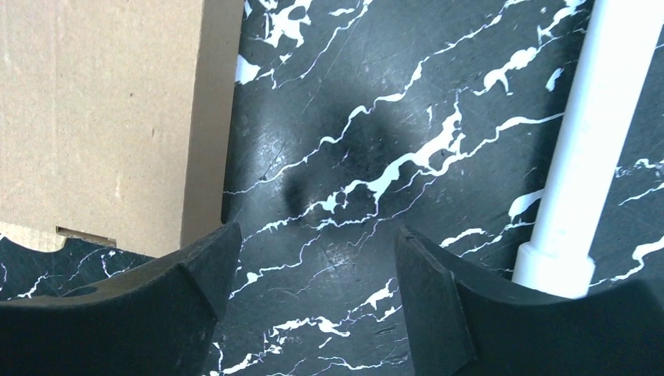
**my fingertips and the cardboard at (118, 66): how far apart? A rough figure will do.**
Roughly 11 cm

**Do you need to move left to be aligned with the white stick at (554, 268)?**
No

